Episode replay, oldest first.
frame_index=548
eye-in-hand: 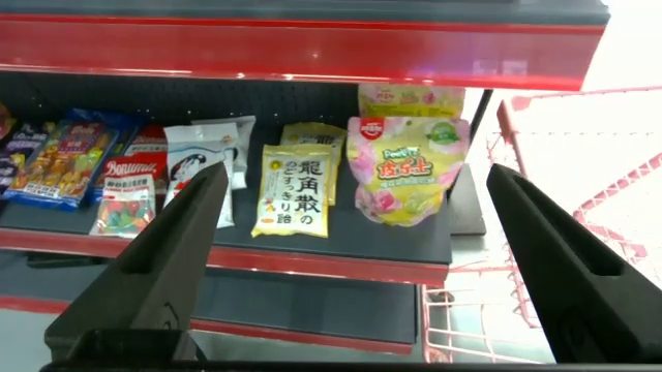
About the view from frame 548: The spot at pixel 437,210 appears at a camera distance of 25 inches.
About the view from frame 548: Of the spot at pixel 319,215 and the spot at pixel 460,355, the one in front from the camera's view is the spot at pixel 319,215.
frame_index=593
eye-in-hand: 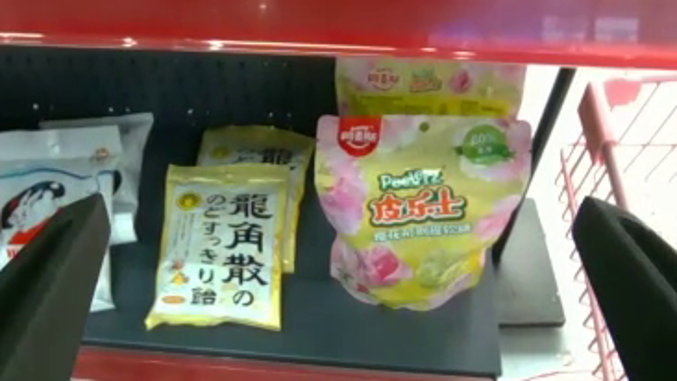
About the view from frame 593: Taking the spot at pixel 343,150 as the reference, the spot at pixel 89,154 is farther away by 6 inches.
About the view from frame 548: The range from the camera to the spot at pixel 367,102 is 22 inches.
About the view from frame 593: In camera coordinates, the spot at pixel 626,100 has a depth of 20 inches.
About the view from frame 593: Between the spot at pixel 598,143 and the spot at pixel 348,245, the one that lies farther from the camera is the spot at pixel 348,245.
